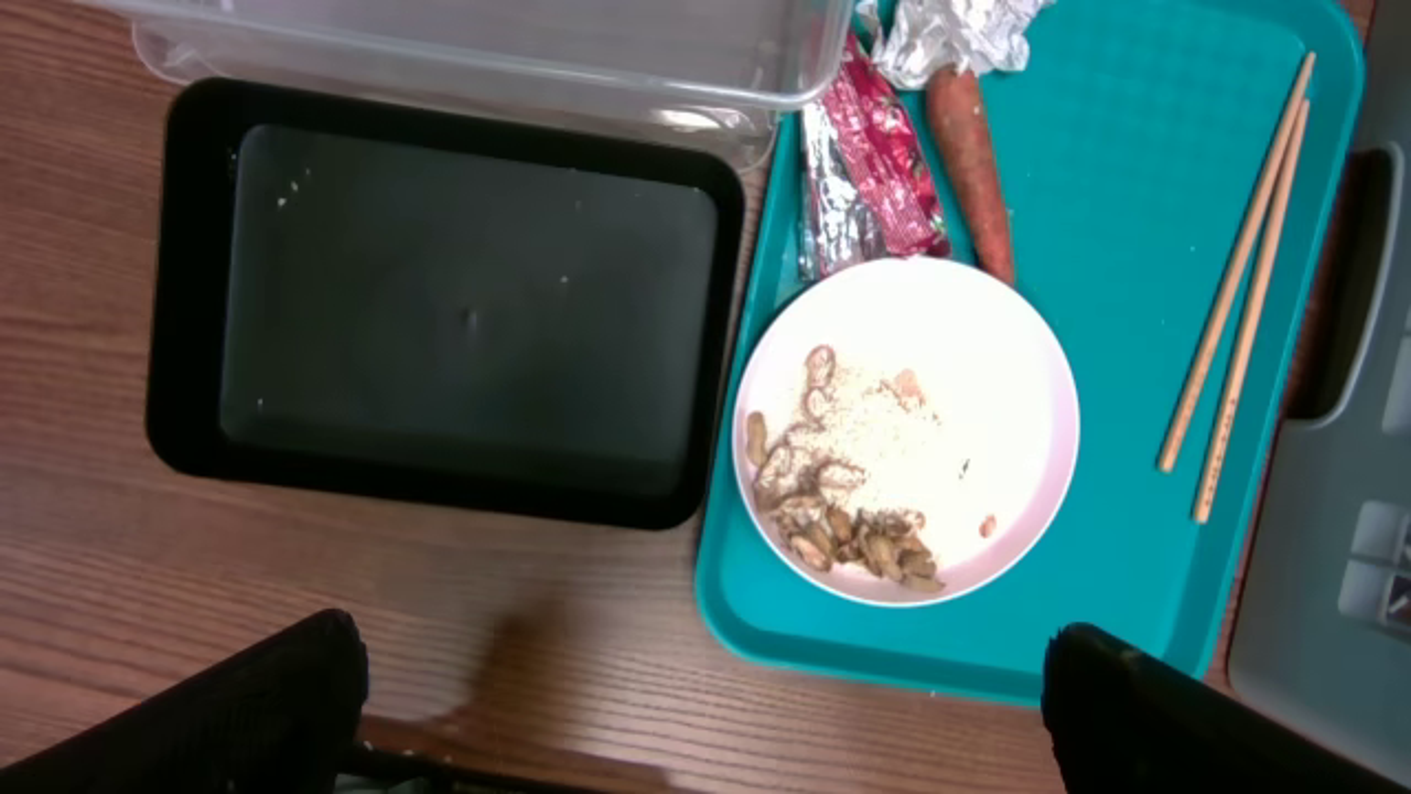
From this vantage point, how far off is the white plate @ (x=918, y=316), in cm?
approx. 38.3 cm
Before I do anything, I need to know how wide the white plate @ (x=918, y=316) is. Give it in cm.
approx. 18.6 cm
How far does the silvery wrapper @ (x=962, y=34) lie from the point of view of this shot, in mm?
approx. 349 mm
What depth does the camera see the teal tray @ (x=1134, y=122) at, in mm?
approx. 389 mm
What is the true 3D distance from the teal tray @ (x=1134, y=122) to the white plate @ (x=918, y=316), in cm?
approx. 16.2 cm
